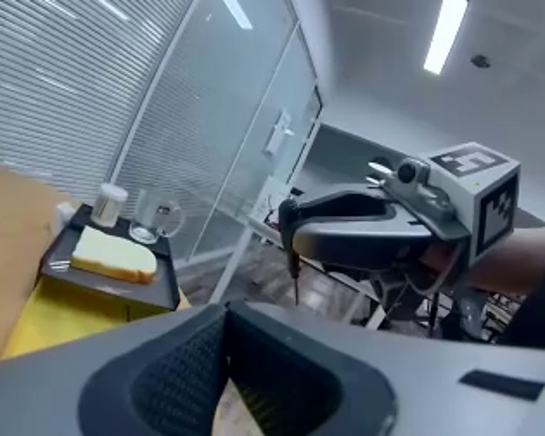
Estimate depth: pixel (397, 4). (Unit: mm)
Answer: 2165 mm.
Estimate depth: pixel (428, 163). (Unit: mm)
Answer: 216 mm.
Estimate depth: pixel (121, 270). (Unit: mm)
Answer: 350 mm.
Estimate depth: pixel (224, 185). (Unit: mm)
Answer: 2146 mm.
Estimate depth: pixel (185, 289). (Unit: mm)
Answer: 1891 mm.
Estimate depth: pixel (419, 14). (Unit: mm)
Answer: 2176 mm.
